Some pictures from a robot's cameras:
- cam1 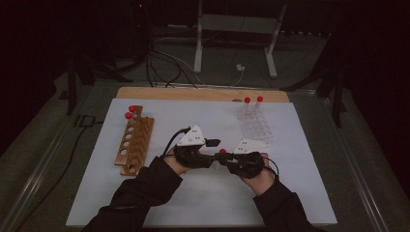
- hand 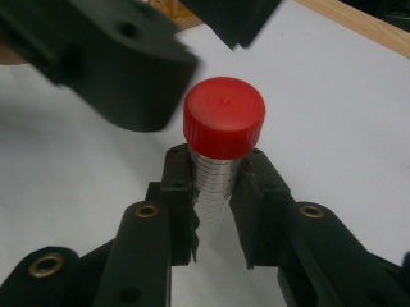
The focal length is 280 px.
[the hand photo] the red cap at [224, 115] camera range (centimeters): 6.3
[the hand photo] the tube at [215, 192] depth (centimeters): 9.0
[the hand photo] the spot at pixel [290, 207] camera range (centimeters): 7.4
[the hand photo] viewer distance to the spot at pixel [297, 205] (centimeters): 7.6
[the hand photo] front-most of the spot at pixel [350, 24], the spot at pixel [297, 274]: spot at pixel [297, 274]
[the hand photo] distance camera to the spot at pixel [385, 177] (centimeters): 24.3
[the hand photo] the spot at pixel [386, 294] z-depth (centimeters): 4.9
